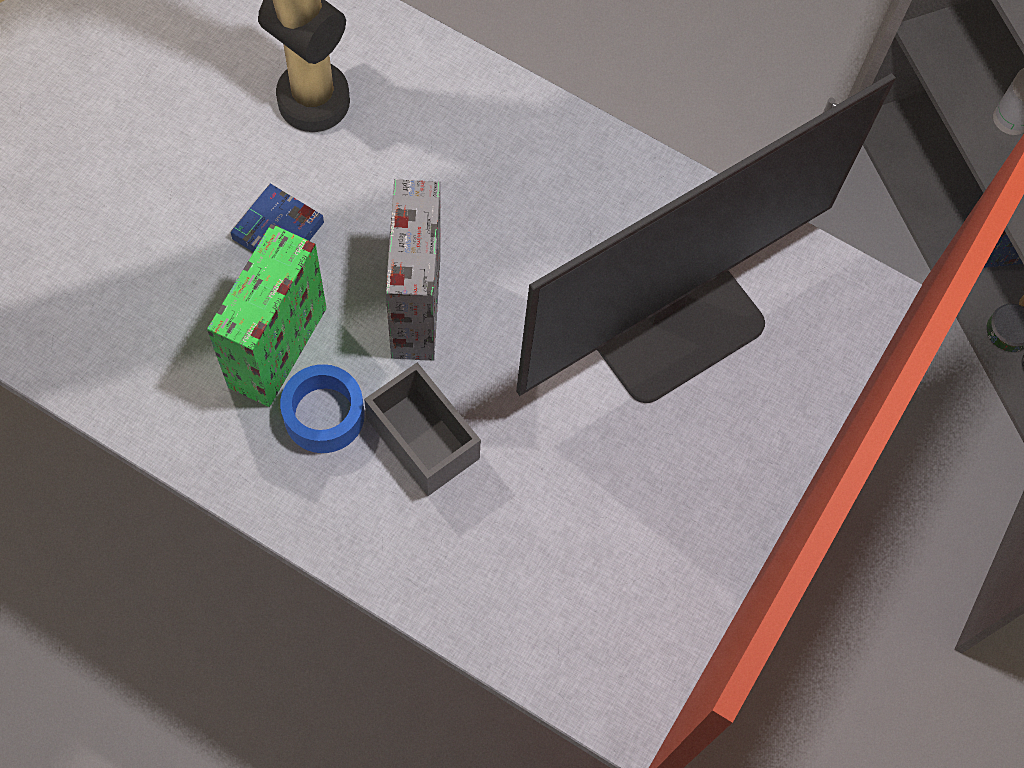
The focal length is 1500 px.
Query: distance camera the bin at [422, 428]
(in cm) A rough figure will do. Tell me briefly.
Result: About 197 cm.
Query: distance camera the spot at [279, 213]
(in cm) A rough figure will do. Tell me briefly.
Result: About 206 cm.
Query: distance camera the box at [414, 269]
(in cm) A rough figure will do. Tell me briefly.
Result: About 184 cm.
Query: distance camera the spot at [566, 281]
(in cm) A rough figure will do. Tell me briefly.
Result: About 166 cm.
Query: distance camera the monitor at [684, 259]
(in cm) A rough figure will do. Tell me briefly.
Result: About 185 cm.
Query: distance camera the spot at [816, 167]
(in cm) A rough figure will do. Tell me briefly.
Result: About 185 cm.
Query: I'm checking: the spot at [721, 269] further than 370 cm from the camera?
Result: no
Query: Who's farther from the camera here, the spot at [379, 26] or the spot at [611, 326]? Answer in a sentence.
Result: The spot at [379, 26] lies farther out.
